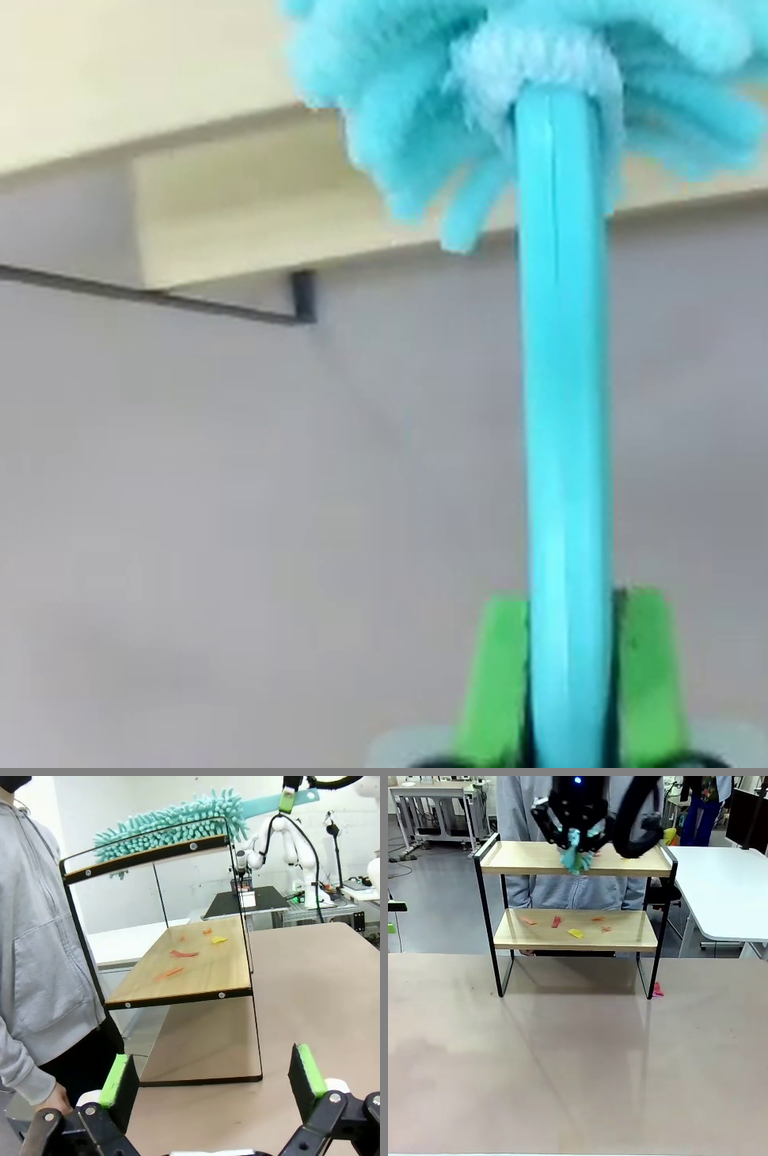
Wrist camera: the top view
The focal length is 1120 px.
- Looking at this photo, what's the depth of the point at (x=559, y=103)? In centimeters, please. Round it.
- 12 centimeters
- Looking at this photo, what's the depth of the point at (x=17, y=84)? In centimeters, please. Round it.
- 23 centimeters
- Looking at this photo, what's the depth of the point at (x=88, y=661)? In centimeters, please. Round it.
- 62 centimeters
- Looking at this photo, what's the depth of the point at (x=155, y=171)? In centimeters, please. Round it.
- 43 centimeters
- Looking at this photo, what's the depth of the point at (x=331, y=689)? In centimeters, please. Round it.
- 58 centimeters
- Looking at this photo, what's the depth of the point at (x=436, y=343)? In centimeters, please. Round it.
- 56 centimeters
